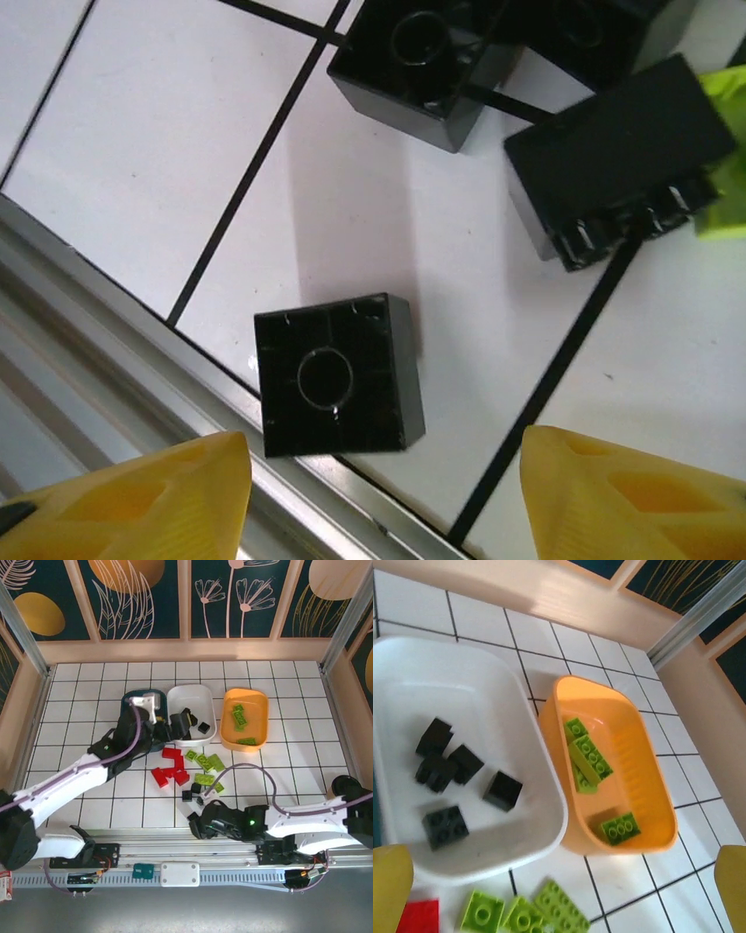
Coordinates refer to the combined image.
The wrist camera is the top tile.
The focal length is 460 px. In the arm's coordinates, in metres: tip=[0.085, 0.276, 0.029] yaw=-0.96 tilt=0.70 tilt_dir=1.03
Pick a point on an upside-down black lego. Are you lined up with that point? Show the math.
Upside-down black lego: pixel (338, 389)
Spot straight below the gripper: (383, 455)
Gap right in the picture: about -0.009 m
Gap up in the picture: about 0.013 m
Picture right, in the arm's axes = (cos(yaw), sin(yaw)) = (cos(-0.96), sin(-0.96)) = (0.574, -0.819)
Picture up, in the arm's axes = (-sin(yaw), cos(yaw)) = (0.819, 0.574)
Move = gap right * picture right + gap up * picture up = -0.009 * (0.574, -0.819) + 0.013 * (0.819, 0.574) = (0.005, 0.015) m
Goal = tip + move = (0.085, 0.276) + (0.005, 0.015) = (0.090, 0.291) m
Distance to move = sqrt(0.005^2 + 0.015^2) = 0.016 m
Lined up (within 0.02 m)? 0.016 < 0.02, so yes
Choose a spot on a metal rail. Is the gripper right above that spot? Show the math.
Metal rail: pixel (82, 350)
Spot straight below the gripper: (383, 455)
Gap right in the picture: about -0.109 m
Gap up in the picture: about 0.024 m
Picture right, in the arm's axes = (cos(yaw), sin(yaw)) = (cos(-0.96), sin(-0.96)) = (0.574, -0.819)
Picture up, in the arm's axes = (-sin(yaw), cos(yaw)) = (0.819, 0.574)
Move = gap right * picture right + gap up * picture up = -0.109 * (0.574, -0.819) + 0.024 * (0.819, 0.574) = (-0.043, 0.103) m
Goal = tip + move = (0.085, 0.276) + (-0.043, 0.103) = (0.042, 0.379) m
Distance to move = sqrt((-0.043)^2 + 0.103^2) = 0.112 m
Lined up (within 0.02 m)? 0.112 >= 0.02, so no
